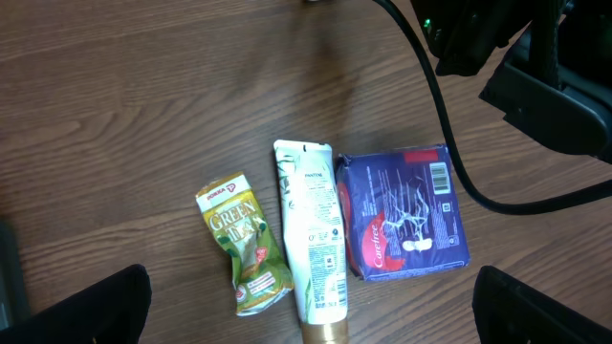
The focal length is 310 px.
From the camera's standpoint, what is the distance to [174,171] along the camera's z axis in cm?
34.1

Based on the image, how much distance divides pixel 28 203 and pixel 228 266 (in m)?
0.216

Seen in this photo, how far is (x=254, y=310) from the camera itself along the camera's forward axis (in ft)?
0.924

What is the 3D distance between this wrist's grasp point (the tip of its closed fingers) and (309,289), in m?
0.223

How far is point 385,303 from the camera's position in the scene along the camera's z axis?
0.350 meters

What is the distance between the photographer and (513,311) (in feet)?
0.233

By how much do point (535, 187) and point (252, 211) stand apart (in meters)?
0.359

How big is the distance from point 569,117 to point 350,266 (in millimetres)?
241

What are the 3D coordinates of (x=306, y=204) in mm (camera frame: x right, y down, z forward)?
(-1, 32, 318)

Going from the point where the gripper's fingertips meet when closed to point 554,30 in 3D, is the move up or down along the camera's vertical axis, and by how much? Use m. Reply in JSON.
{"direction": "up", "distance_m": 0.091}

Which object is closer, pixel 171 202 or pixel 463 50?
pixel 463 50

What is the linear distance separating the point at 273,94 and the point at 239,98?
0.039m

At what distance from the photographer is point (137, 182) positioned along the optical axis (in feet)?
1.098

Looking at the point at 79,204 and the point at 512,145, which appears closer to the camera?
the point at 79,204

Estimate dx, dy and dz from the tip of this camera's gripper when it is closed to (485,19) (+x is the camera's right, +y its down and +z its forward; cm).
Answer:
(8.2, -10.4, 4.5)

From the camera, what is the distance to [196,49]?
364 millimetres

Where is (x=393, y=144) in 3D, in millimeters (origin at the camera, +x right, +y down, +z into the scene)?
(105, -35, 378)

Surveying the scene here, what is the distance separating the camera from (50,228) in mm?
318

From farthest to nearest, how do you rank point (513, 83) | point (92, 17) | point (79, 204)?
point (92, 17) → point (79, 204) → point (513, 83)

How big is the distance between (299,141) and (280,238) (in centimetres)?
11.3

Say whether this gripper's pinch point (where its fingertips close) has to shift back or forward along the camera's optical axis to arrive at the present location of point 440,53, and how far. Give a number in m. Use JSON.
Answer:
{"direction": "forward", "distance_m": 0.072}

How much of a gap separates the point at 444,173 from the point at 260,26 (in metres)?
0.274

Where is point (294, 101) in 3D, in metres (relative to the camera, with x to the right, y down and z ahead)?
(-0.016, -0.085, 0.370)

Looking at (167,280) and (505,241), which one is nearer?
(167,280)

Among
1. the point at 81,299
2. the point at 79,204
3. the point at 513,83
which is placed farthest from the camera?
the point at 79,204

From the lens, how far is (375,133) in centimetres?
37.7

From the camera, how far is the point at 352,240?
307 mm
